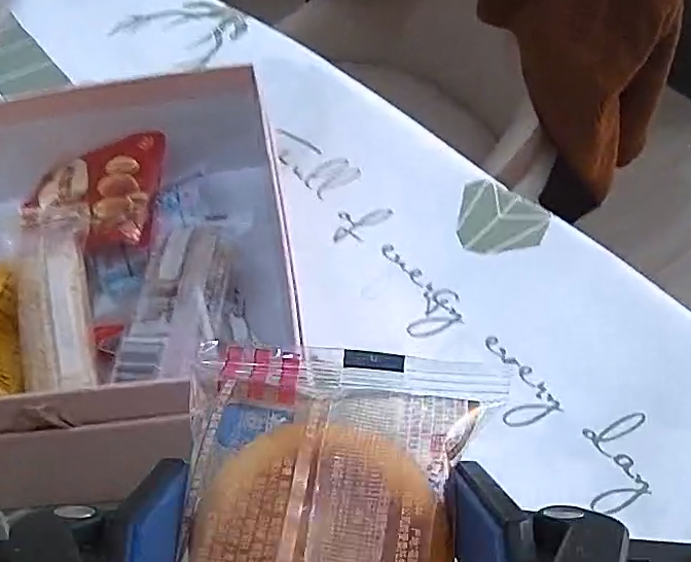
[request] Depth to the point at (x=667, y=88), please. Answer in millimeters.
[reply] 1981mm
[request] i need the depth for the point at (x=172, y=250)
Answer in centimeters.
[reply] 33.6cm
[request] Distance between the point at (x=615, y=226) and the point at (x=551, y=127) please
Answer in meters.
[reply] 0.808m
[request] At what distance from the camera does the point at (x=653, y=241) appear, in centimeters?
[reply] 155.6cm
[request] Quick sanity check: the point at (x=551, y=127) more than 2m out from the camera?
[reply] no
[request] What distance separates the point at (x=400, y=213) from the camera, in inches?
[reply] 15.2in
